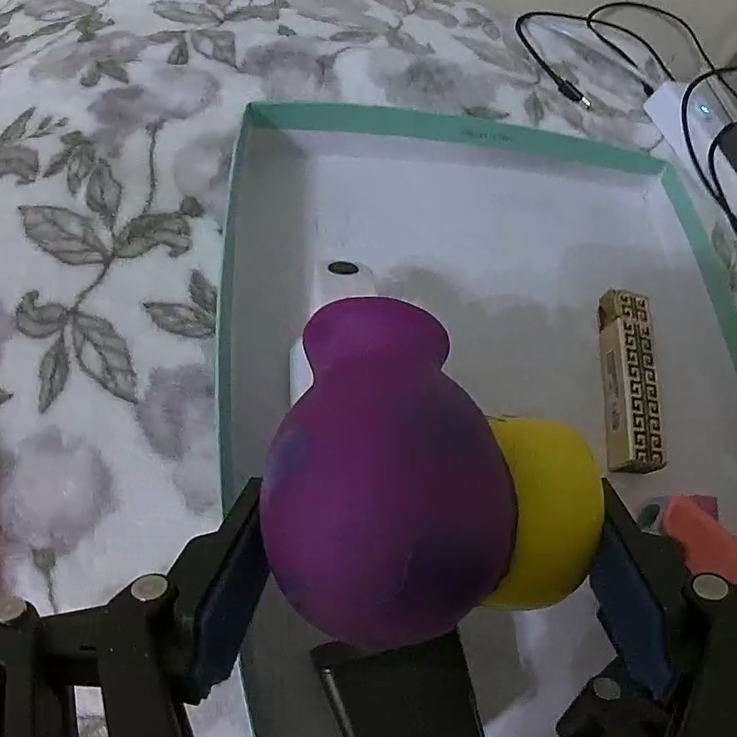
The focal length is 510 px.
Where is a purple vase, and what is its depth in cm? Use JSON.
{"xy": [386, 497], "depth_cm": 7.6}
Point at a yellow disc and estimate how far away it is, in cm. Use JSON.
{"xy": [552, 467], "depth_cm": 9.9}
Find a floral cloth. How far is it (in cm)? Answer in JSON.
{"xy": [45, 141], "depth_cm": 18.8}
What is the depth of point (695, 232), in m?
0.245
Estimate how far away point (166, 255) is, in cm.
18.6
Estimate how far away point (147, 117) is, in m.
0.209
